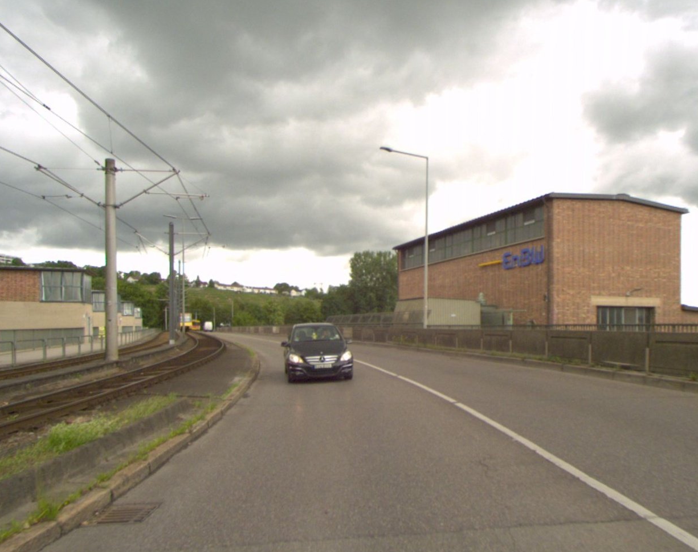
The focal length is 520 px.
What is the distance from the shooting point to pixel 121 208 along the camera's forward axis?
60.7 feet

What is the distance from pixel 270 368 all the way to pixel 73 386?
22.2 ft

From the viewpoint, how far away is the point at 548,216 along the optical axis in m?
30.8

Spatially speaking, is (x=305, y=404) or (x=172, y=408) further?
(x=305, y=404)

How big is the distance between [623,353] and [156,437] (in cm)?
1008

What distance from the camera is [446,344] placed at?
874 inches

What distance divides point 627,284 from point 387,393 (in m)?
26.1

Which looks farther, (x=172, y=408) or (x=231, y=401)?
(x=231, y=401)

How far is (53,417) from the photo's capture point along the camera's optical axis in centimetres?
955

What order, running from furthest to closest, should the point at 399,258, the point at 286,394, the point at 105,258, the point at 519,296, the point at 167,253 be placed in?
the point at 399,258, the point at 519,296, the point at 167,253, the point at 105,258, the point at 286,394

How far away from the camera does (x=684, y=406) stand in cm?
829

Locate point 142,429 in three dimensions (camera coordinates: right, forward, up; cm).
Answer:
(-272, 693, -206)

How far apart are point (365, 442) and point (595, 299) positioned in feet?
91.7

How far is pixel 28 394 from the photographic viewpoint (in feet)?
40.6

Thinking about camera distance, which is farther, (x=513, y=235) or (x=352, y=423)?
(x=513, y=235)

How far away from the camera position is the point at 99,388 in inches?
503

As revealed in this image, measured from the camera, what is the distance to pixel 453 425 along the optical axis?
26.2 feet

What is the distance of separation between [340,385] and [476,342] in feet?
25.7

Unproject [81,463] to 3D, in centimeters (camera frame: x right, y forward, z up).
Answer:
(-272, 534, -193)

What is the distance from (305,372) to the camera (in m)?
13.3

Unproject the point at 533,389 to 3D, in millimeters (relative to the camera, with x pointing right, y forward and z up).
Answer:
(4158, 11170, -2554)

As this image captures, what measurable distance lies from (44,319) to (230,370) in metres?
28.4

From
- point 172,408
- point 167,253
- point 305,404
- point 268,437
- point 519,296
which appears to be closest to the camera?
point 268,437
